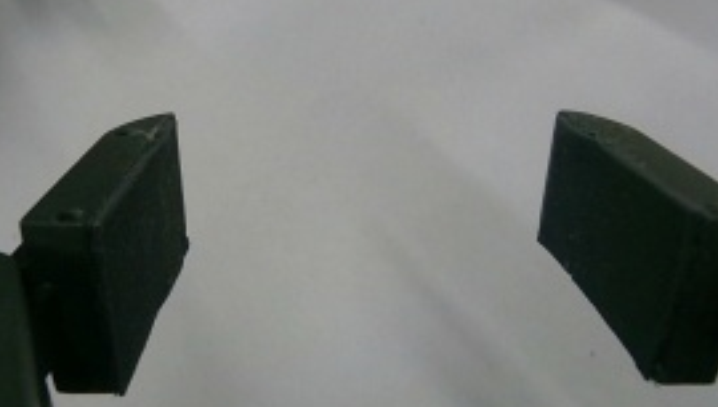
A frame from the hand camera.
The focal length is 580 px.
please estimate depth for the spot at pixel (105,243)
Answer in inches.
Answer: The spot at pixel (105,243) sits about 2.8 in away.
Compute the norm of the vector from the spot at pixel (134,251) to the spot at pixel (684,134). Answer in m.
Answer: Somewhere around 0.166 m.
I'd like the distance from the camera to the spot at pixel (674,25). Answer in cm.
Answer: It's 20.0 cm away.
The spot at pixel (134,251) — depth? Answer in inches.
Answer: The spot at pixel (134,251) sits about 3.2 in away.
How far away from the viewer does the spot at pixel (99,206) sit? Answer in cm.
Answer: 7.2 cm from the camera.
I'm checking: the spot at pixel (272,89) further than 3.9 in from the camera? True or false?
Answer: true
